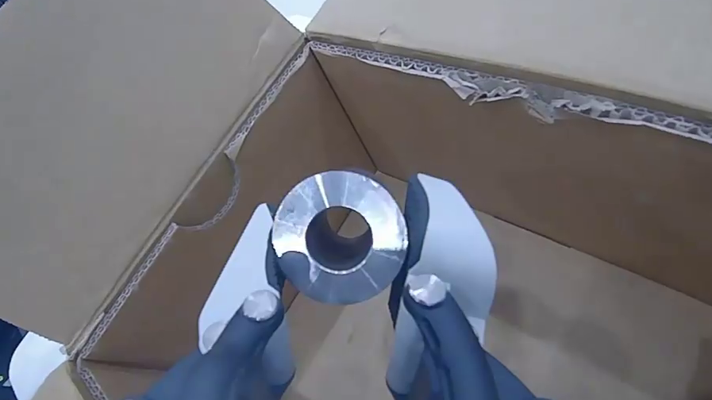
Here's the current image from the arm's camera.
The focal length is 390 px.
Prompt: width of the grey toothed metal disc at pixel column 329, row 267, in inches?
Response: 1.5

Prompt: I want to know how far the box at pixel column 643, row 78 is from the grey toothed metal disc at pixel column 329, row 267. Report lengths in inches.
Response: 5.6

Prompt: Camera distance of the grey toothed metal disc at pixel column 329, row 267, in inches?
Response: 4.1

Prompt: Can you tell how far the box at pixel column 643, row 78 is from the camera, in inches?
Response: 5.7

